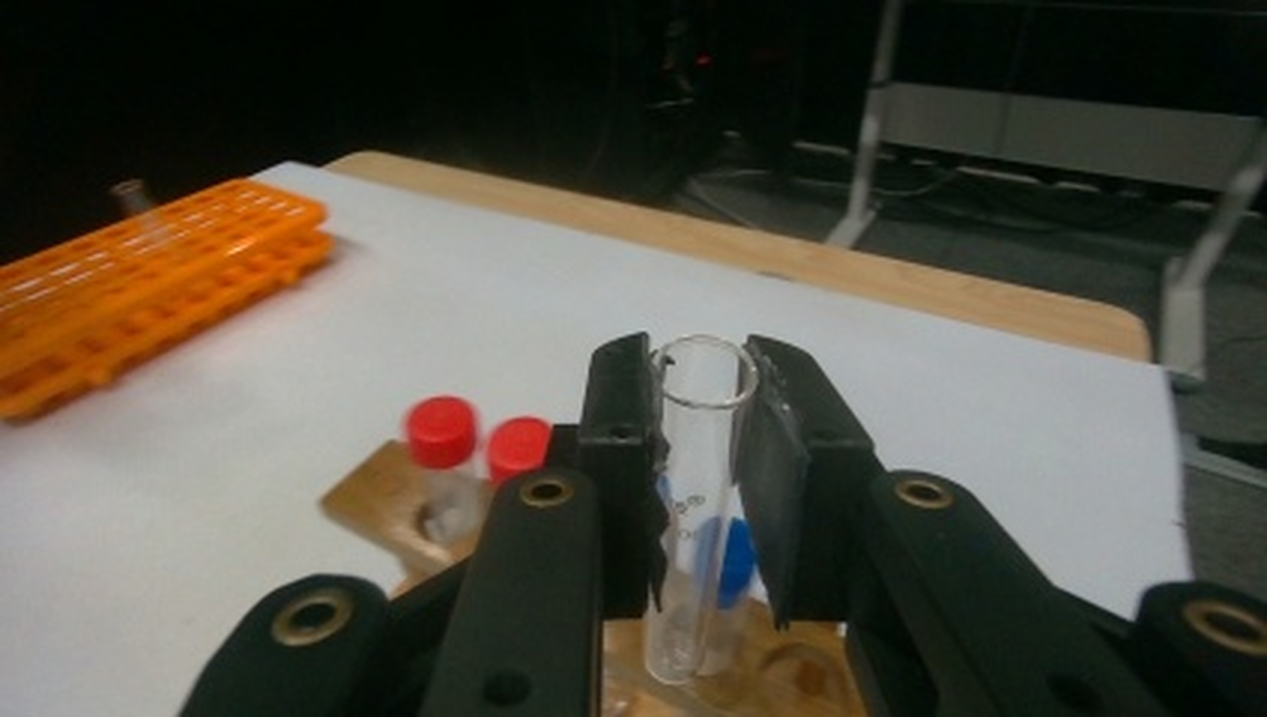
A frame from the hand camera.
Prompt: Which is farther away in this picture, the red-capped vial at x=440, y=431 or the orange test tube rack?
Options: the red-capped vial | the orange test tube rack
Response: the orange test tube rack

